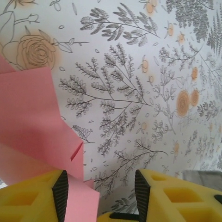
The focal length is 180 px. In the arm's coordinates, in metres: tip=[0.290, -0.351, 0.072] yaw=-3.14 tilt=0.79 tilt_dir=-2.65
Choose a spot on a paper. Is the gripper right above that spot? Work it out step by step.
Paper: at (18, 120)
Where the gripper would land: (52, 151)
Error right in the picture ≈ -0.023 m
Error up in the picture ≈ 0.027 m
Picture right, in the arm's axes = (cos(yaw), sin(yaw)) = (cos(-3.14), sin(-3.14)) = (-1.000, -0.002)
Picture up, in the arm's axes = (-sin(yaw), cos(yaw)) = (0.002, -1.000)
Move = error right × picture right + error up × picture up = -0.023 × (-1.000, -0.002) + 0.027 × (0.002, -1.000) = (0.023, -0.027) m
Target = tip + move = (0.290, -0.351) + (0.023, -0.027) = (0.313, -0.378) m
Distance to move = √(0.023² + (-0.027)²) = 0.035 m
Lined up (within 0.02 m)? 0.035 ≥ 0.02, so no
